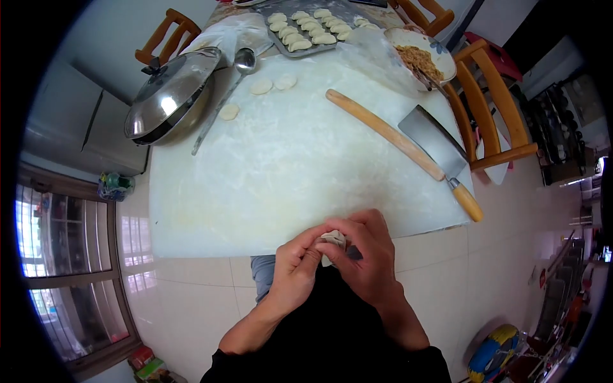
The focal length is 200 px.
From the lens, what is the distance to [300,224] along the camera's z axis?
346 millimetres

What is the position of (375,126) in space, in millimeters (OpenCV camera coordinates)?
(111, -143, 345)

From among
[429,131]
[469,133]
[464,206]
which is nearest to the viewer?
[464,206]

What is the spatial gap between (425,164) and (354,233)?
0.702 ft

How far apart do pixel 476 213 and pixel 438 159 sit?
0.14m

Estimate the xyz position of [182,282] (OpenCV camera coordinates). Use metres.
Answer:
(-1.022, 0.614, 1.140)

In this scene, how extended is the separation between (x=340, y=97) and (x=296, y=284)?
338 mm

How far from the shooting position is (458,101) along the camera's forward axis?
50.2cm

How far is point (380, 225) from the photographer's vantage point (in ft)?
0.81

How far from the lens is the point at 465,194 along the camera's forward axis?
12.23 inches

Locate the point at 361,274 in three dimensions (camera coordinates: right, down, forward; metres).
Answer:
(0.058, 0.095, 0.240)

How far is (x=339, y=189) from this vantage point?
349 mm

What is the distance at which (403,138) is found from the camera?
0.33 m

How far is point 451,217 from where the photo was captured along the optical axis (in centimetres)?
33.3

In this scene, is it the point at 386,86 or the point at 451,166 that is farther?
the point at 386,86

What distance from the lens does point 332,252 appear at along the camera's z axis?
0.25m

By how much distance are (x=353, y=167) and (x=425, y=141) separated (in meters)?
0.17

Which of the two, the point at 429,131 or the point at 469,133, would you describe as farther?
the point at 469,133

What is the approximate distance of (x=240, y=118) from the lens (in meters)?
0.37

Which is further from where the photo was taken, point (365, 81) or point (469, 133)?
point (469, 133)

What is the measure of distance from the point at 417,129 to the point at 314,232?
29.8 cm

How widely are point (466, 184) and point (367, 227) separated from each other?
27.7 cm

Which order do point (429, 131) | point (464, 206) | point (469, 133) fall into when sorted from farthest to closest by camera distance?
point (469, 133), point (429, 131), point (464, 206)
